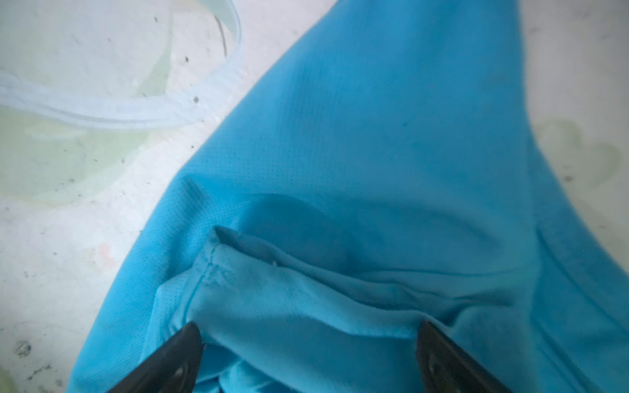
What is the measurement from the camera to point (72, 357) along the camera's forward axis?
15.7 centimetres

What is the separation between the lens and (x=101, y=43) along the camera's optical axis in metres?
0.118

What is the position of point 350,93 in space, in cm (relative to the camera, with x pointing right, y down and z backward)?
(1.9, -4.7, -9.7)

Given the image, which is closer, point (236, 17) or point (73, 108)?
point (236, 17)

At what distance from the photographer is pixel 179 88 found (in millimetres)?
115

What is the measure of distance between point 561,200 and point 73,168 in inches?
10.07

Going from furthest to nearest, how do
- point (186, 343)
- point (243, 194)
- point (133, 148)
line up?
point (133, 148)
point (243, 194)
point (186, 343)

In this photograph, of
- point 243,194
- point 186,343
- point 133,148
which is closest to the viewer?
point 186,343

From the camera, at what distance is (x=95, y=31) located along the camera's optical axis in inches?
4.62

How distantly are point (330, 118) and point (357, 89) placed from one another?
0.057ft

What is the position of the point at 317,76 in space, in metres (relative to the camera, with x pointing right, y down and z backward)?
(0.004, -0.053, -0.095)

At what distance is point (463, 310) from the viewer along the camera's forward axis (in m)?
0.094

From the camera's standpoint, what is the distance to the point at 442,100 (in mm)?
97

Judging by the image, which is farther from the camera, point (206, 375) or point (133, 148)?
point (133, 148)

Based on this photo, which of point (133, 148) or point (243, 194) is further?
point (133, 148)

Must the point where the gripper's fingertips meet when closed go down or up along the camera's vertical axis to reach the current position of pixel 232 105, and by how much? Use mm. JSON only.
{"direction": "up", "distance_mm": 99}

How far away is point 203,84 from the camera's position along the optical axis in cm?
11.3

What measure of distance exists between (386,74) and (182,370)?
0.137 metres

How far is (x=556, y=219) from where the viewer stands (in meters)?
0.097

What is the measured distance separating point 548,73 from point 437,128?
0.047 meters

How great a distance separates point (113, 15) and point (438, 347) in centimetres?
20.6

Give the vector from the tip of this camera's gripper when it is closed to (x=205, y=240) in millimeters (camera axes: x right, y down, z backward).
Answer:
(-46, -36, -6)

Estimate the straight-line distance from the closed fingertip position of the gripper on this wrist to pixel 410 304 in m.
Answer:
0.047

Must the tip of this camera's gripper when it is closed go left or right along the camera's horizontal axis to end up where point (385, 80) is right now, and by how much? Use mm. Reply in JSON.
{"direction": "right", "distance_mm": 35}

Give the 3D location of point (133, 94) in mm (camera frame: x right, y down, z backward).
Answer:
(-95, -58, -120)

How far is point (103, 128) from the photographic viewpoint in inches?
4.94

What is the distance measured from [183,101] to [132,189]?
0.058m
